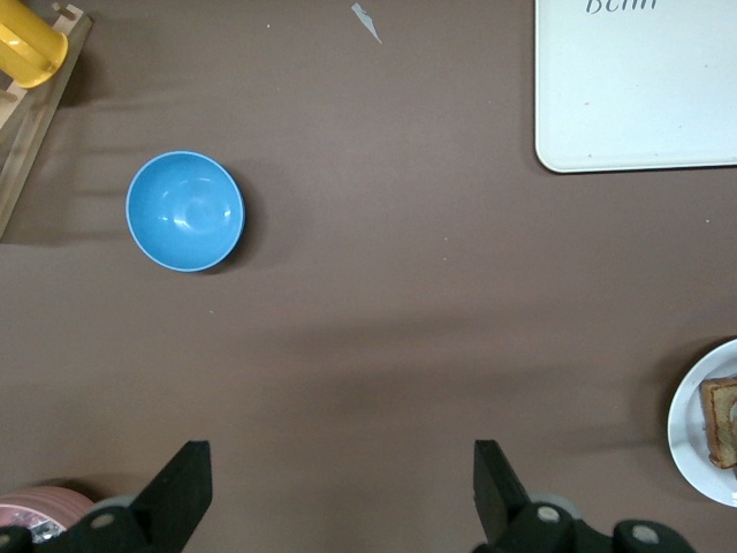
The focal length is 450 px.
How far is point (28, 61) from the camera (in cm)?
45.4
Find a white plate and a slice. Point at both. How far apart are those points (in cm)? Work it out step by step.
White plate: pixel (715, 483), depth ≈ 55.4 cm
Slice: pixel (717, 391), depth ≈ 52.9 cm
Gap in the image plane ≈ 12.2 cm
Depth gap = 55.4 − 52.9 = 2.5 cm
Straight-line distance = √(gap in the image plane² + depth gap²) = √(12.2² + 2.5²) = 12.5 cm
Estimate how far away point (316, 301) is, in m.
0.559
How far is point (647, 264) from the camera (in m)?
0.541
